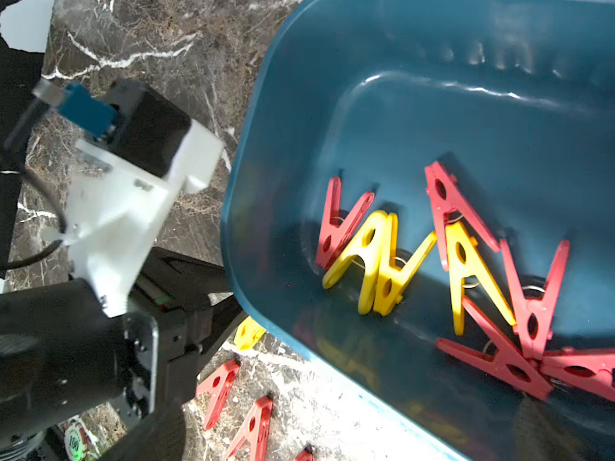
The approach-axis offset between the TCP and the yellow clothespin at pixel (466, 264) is 3.4 in.
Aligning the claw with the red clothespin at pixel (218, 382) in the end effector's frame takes 3.9 in to the left and 5.0 in down.
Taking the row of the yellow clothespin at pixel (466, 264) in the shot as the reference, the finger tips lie below it.
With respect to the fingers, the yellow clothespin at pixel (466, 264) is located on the right.
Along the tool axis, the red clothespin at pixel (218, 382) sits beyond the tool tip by 4.6 in.
